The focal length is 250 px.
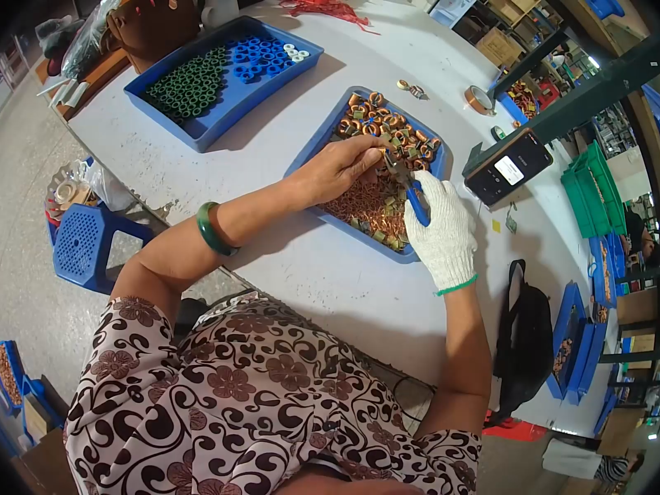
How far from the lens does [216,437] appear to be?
124mm

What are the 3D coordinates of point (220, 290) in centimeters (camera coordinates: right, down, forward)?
(-45.9, 17.7, 98.4)

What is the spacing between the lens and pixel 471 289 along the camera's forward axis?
284mm

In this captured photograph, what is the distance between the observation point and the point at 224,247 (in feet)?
0.88

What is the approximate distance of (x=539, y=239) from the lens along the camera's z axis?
0.52 m

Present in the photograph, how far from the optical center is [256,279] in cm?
31.1

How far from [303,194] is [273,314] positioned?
0.721 feet

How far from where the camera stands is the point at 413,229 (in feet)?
0.99

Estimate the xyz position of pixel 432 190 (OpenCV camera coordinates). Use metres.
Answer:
(0.125, -0.070, 0.287)

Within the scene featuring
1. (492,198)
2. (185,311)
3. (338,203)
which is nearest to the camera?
(338,203)

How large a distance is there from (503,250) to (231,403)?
555 mm

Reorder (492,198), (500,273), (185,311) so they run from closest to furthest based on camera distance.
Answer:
(492,198) < (500,273) < (185,311)

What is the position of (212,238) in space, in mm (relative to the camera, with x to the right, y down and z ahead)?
(-127, -9, 254)

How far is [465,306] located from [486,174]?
24.2 cm

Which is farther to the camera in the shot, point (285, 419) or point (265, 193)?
point (265, 193)

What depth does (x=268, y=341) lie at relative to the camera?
251 millimetres

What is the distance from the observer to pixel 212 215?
259 mm

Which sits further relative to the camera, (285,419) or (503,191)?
(503,191)

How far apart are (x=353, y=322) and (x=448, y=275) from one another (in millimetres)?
140

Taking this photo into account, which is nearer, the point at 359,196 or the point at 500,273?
the point at 359,196

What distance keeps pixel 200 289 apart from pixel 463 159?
106.2 centimetres

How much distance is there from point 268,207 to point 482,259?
408mm

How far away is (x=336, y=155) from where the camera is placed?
26.3cm
